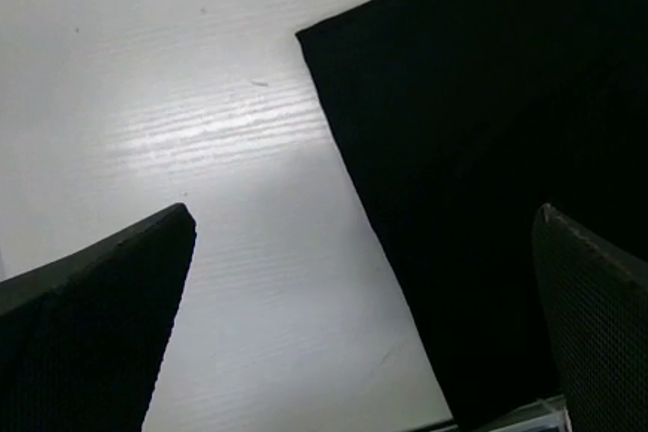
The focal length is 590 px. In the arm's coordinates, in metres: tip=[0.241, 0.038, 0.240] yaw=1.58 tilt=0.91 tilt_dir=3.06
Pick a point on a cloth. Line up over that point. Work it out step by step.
Cloth: pixel (629, 75)
Spot straight below the gripper: (330, 180)
Offset right in the picture ~ 0.203 m
Offset up in the picture ~ 0.074 m
Picture right, in the arm's axes = (cos(yaw), sin(yaw)) = (cos(1.58), sin(1.58)) = (-0.009, 1.000)
Picture up, in the arm's axes = (-sin(yaw), cos(yaw)) = (-1.000, -0.009)
Move = offset right * picture right + offset up * picture up = 0.203 * (-0.009, 1.000) + 0.074 * (-1.000, -0.009) = (-0.076, 0.202) m
New position = tip + move = (0.241, 0.038) + (-0.076, 0.202) = (0.165, 0.240) m
Distance to move = sqrt((-0.076)**2 + 0.202**2) = 0.216 m
Lined up already (within 0.02 m)? 0.216 >= 0.02, so no
